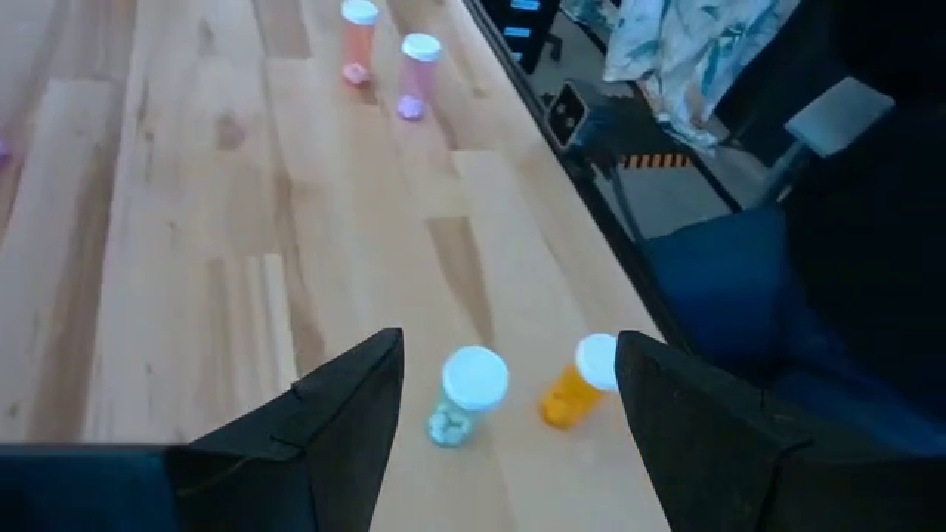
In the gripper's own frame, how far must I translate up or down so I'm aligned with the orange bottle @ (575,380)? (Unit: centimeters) down by 7.4
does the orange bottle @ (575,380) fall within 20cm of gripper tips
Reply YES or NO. YES.
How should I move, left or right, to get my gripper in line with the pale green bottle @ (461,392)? left
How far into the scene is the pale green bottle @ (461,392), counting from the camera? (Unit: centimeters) 19.5
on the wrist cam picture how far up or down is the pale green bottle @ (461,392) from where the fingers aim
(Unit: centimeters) down by 5.8
